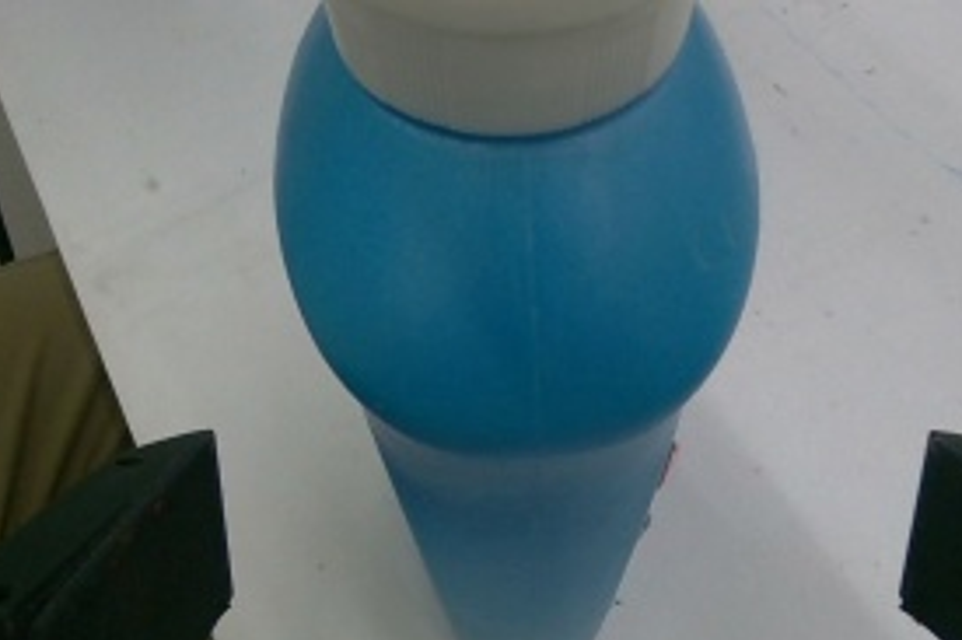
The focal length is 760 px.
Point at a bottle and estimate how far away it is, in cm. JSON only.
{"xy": [522, 299], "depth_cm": 6.9}
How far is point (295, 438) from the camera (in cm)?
24.6
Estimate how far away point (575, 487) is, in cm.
8.8
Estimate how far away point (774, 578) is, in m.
0.224
